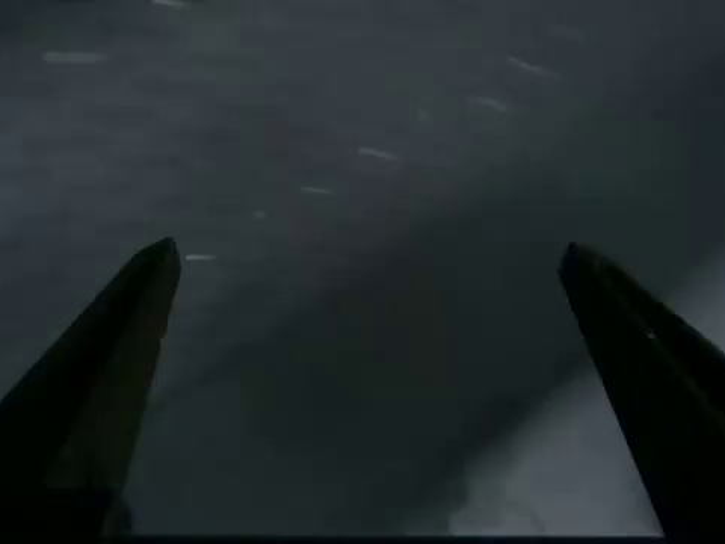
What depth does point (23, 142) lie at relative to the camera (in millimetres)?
203

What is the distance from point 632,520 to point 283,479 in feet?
0.598

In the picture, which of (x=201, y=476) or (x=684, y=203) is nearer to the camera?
(x=201, y=476)

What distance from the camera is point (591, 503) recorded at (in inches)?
10.10

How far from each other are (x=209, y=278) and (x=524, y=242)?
0.694 ft

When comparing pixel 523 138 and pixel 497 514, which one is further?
pixel 523 138

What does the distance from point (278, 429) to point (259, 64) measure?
0.676ft

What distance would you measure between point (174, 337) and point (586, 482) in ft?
0.781

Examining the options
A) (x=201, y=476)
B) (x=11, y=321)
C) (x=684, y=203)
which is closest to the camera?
(x=11, y=321)

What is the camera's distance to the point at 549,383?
29.9cm

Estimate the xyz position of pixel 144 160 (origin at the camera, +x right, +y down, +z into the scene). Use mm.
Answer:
(-105, -54, 236)

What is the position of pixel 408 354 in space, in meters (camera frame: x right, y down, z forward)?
(0.029, 0.054, 0.325)

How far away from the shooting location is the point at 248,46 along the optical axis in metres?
0.241

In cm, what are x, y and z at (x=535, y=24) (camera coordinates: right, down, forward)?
(11.4, -16.3, 33.8)

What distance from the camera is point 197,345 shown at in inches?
11.42

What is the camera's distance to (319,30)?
0.257 meters

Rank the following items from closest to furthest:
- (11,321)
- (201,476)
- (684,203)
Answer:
1. (11,321)
2. (201,476)
3. (684,203)

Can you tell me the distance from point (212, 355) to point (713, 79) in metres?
0.453

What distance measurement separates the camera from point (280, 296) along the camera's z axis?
301 mm

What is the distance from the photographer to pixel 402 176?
1.084 ft

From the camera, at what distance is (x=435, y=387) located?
12.19 inches

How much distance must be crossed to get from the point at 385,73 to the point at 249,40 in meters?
0.085

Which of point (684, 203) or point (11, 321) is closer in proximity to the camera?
point (11, 321)
